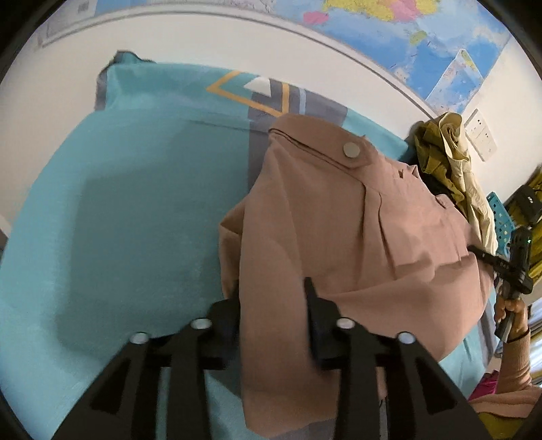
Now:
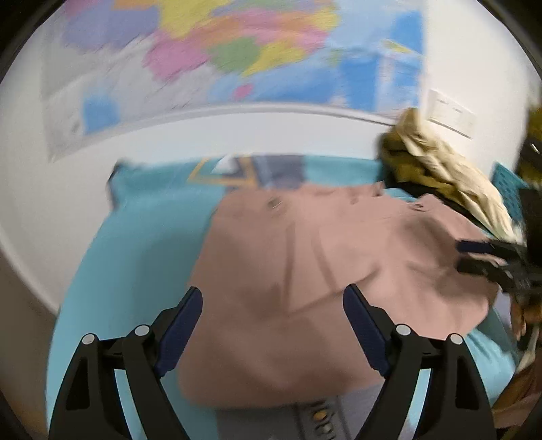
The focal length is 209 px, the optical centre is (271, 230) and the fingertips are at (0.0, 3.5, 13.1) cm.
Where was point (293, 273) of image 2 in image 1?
[364, 243]
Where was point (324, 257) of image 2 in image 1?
[387, 232]
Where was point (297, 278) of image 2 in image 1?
[367, 249]
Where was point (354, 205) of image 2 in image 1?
[402, 181]
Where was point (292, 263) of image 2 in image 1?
[363, 230]
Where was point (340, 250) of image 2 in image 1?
[398, 228]
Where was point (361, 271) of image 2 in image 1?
[413, 256]
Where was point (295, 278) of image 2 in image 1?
[366, 250]
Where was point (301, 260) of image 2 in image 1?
[370, 228]
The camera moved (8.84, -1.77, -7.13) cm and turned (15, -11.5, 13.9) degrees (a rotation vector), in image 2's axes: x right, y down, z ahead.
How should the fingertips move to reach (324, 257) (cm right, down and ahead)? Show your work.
Match in image 1: (387, 232)
Lens distortion: too large to triangulate
Depth by eye ≈ 21.9 cm
Right of the camera ≈ 5.8 cm
Down from the camera ≈ 2.9 cm
Offset = (right, down, depth) - fingertips = (5.8, 2.9, 21.9) - (0.0, 3.5, 13.1) = (5.8, -0.6, 8.8) cm
Between the fingers? no
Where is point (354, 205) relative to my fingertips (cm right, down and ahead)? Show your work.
Match in image 1: (402, 181)
Lens distortion: too large to triangulate
Depth by eye ≈ 28.7 cm
Right of the camera ≈ 12.2 cm
Down from the camera ≈ -3.6 cm
Offset = (right, down, depth) - fingertips = (12.2, -3.6, 28.7) - (0.0, 3.5, 13.1) = (12.2, -7.1, 15.6) cm
Between the fingers? no
